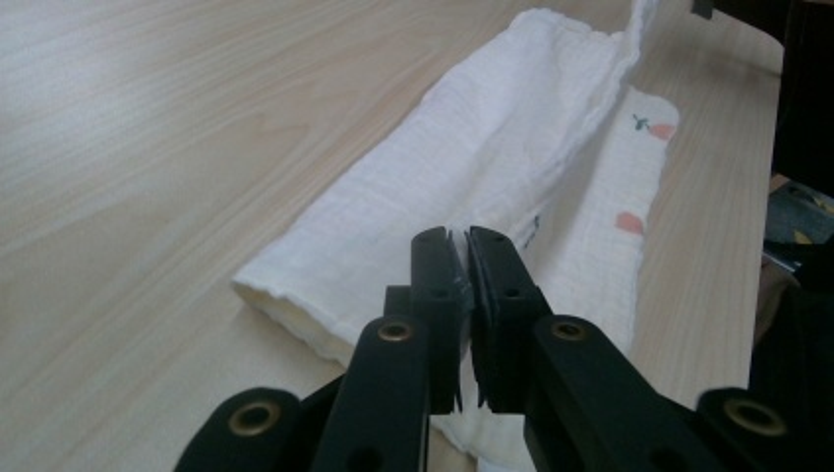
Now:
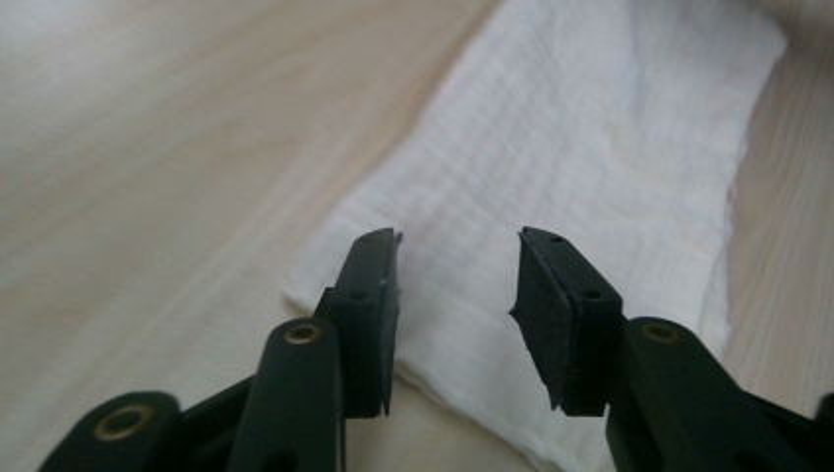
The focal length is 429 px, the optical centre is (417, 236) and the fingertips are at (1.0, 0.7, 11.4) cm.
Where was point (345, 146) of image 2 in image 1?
[340, 131]
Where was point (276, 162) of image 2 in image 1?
[293, 138]
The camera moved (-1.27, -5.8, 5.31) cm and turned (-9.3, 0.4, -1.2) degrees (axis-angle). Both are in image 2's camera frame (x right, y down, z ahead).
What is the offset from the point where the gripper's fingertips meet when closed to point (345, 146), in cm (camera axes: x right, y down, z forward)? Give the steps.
In image 1: (340, 131)
Lens distortion: small
With the camera's turn undone = (340, 131) rotated by (9.3, -0.4, 1.2) degrees = (336, 51)
Shift in y = 51 - 146 = -95 px
Pixels from centre = 51 - 236 = -185 px
Depth = (focal length × move down - pixels from centre × move ahead) / shift = (429 × (-5.8) - (-185) × 5.31) / (-95) = (-2488.2 - (-982.35)) / (-95) = -1505.85 / (-95) = 15.9 cm
Right of the camera = (x - centre x) × depth / focal length = (345 - 417) × 15.9 / 429 = -2.7 cm
Down from the camera = (y - centre y) × depth / focal length = (146 - 236) × 15.9 / 429 = -3.3 cm
Offset = (right, down, depth) - fingertips = (-2.7, -3.3, 15.9) - (1.0, 0.7, 11.4) = (-3.7, -4.0, 4.5) cm
Would the fingertips close on that exact spot? no
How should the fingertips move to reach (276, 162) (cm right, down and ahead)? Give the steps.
In image 1: (293, 138)
Lens distortion: small
With the camera's turn undone = (293, 138) rotated by (9.3, -0.4, 1.2) degrees = (286, 58)
Shift in y = 58 - 162 = -104 px
Pixels from centre = 58 - 236 = -178 px
Depth = (focal length × move down - pixels from centre × move ahead) / shift = (429 × (-5.8) - (-178) × 5.31) / (-104) = (-2488.2 - (-945.18)) / (-104) = -1543.02 / (-104) = 14.8 cm
Right of the camera = (x - centre x) × depth / focal length = (276 - 417) × 14.8 / 429 = -4.9 cm
Down from the camera = (y - centre y) × depth / focal length = (162 - 236) × 14.8 / 429 = -2.6 cm
Offset = (right, down, depth) - fingertips = (-4.9, -2.6, 14.8) - (1.0, 0.7, 11.4) = (-5.9, -3.3, 3.4) cm
Would the fingertips close on that exact spot? no
